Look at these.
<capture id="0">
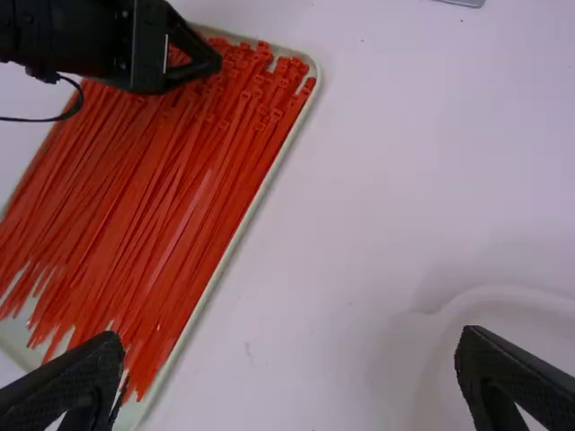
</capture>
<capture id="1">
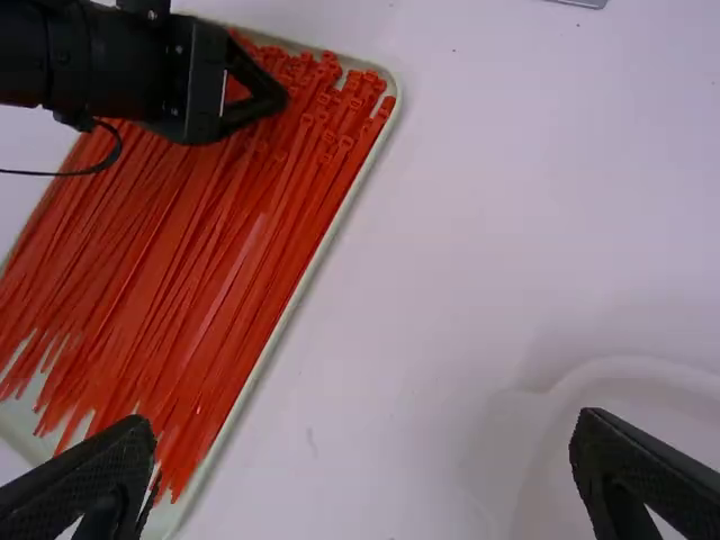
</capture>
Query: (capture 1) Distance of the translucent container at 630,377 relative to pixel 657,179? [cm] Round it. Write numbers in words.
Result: Thirteen centimetres.
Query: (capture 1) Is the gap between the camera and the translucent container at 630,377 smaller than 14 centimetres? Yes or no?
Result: No.
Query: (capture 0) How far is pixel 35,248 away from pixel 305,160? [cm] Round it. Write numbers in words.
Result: Twenty-nine centimetres.
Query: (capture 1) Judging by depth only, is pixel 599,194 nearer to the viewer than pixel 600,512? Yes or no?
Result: No.
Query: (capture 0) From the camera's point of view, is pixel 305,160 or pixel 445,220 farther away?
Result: Pixel 305,160.
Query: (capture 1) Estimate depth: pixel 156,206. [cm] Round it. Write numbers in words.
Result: Thirty-five centimetres.
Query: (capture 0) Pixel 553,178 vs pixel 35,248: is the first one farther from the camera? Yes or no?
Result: No.
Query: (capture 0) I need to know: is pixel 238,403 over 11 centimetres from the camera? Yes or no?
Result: Yes.
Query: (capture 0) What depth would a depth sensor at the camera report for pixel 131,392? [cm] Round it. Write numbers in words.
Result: Twenty-nine centimetres.
